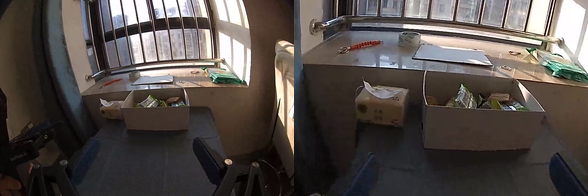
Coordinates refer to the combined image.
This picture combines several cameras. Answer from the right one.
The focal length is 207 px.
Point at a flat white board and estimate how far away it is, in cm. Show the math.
Position in the image: (453, 56)
Edge pixels: (416, 51), (488, 59)
Apparent size = √((488 - 416)² + (59 - 51)²) = 72 px
True size ≈ 27.6 cm
Depth = focal length · true size / apparent size = 207 · 27.6 / 72 = 79.4 cm
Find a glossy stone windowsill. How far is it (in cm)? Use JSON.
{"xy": [362, 59], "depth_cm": 61.5}
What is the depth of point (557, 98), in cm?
71.6
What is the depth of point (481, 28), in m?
1.002
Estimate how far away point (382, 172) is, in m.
0.379
